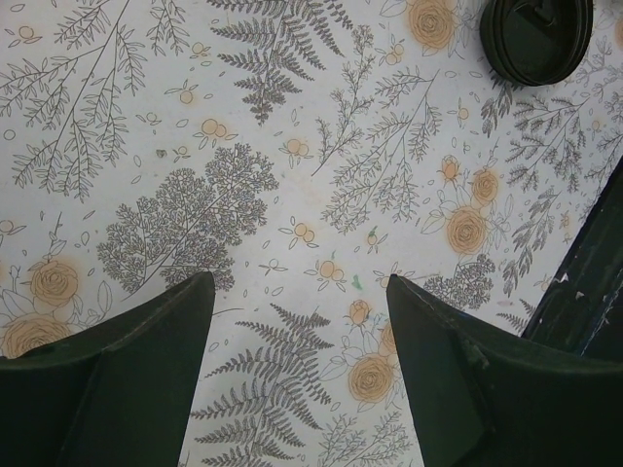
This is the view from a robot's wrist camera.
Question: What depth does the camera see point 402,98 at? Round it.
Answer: 30 centimetres

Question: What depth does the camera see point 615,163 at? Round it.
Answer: 37 centimetres

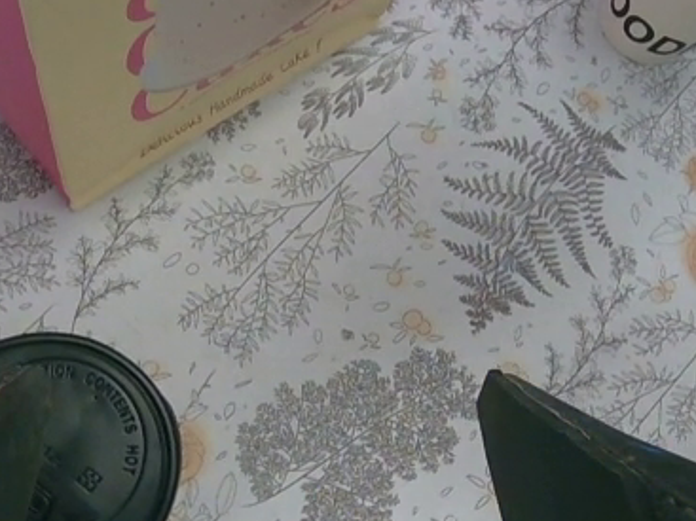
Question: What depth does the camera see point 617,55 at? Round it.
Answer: 49 centimetres

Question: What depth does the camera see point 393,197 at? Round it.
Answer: 42 centimetres

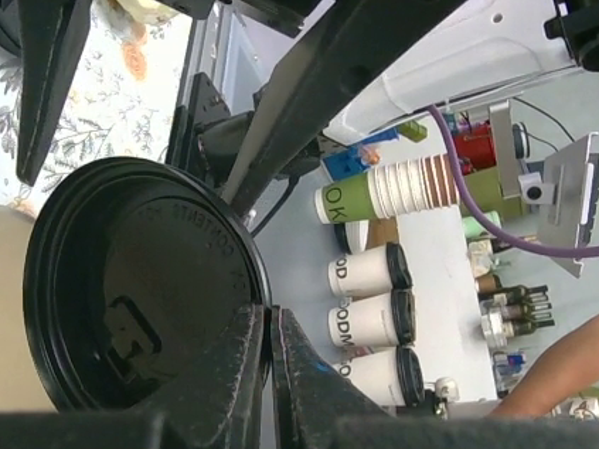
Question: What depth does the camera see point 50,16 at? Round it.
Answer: 15 centimetres

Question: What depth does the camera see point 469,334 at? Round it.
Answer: 234 centimetres

